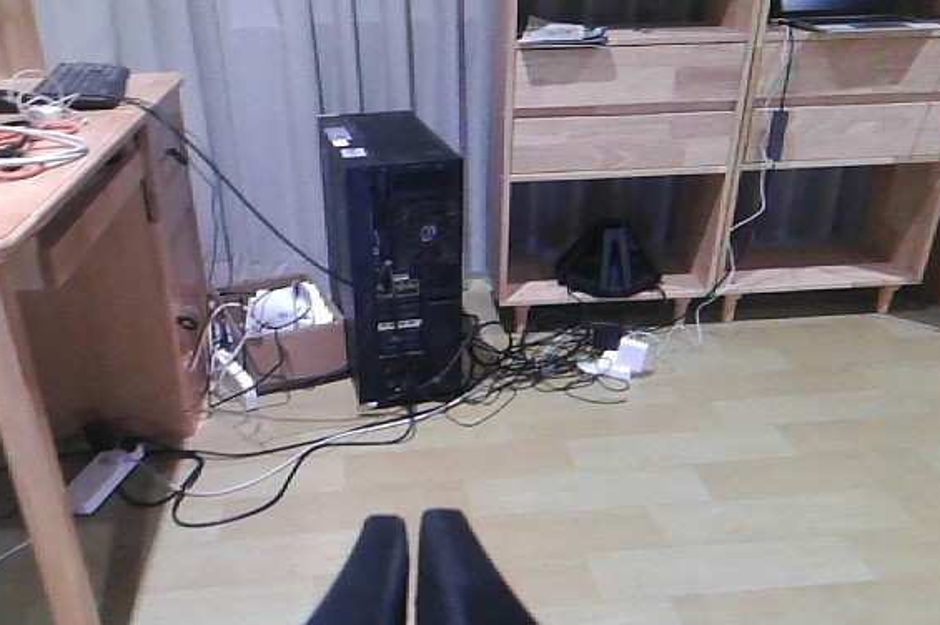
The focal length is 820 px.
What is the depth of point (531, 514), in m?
1.590
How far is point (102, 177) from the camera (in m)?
1.325
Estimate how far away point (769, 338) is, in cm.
225.1
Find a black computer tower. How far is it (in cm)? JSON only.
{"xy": [390, 173], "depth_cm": 169.0}
